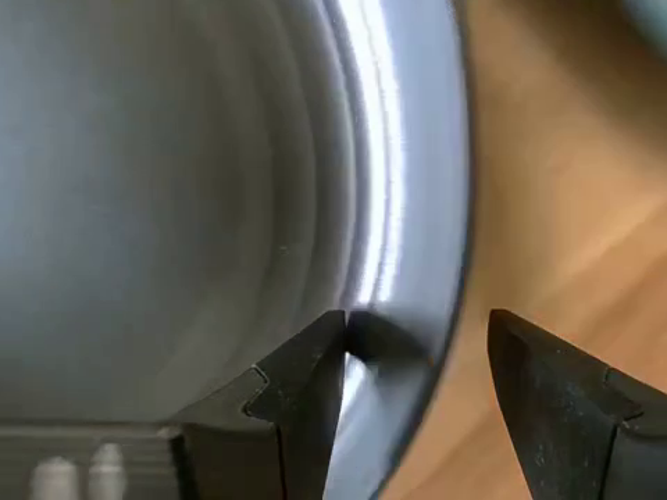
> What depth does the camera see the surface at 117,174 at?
11.4 cm
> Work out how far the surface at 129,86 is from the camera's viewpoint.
10.8 cm
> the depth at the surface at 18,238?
12.3 cm
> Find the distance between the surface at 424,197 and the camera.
9.9 cm
